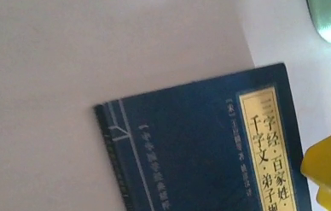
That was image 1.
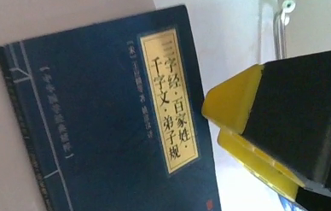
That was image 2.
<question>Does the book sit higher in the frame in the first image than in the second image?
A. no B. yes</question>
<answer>A</answer>
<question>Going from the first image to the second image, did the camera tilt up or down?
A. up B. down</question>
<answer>B</answer>
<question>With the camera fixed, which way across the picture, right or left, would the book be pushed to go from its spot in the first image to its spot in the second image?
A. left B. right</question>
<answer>A</answer>
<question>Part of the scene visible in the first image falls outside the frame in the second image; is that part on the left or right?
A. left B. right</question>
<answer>A</answer>
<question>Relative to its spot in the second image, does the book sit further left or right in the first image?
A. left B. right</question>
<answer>B</answer>
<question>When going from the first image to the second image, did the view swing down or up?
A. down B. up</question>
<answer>A</answer>
